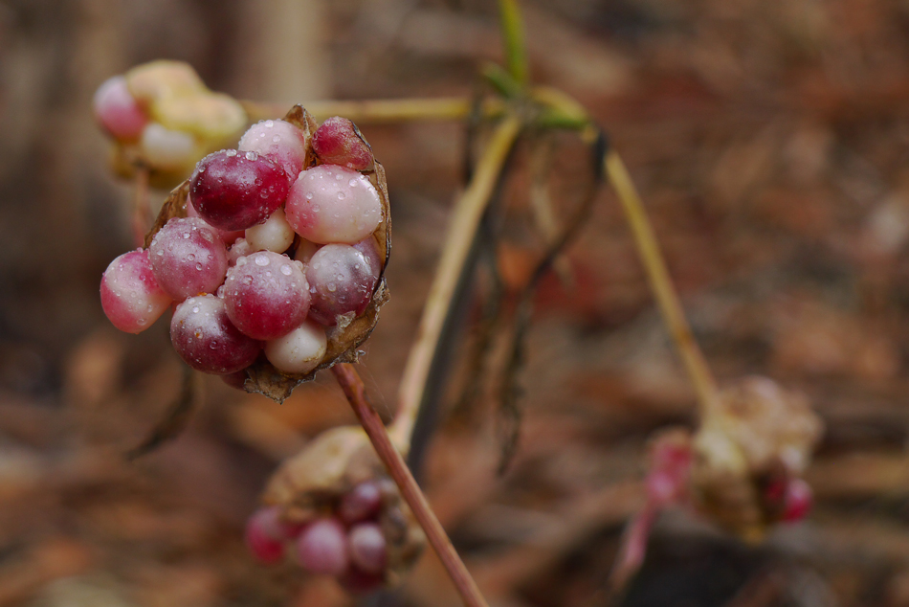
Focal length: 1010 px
the pink berry near (237, 189) distance to camera ... 7 centimetres
gripper opening for the berry cluster near (259, 251) ... 2 centimetres
the berry cluster near (259, 251) distance to camera ... 8 centimetres
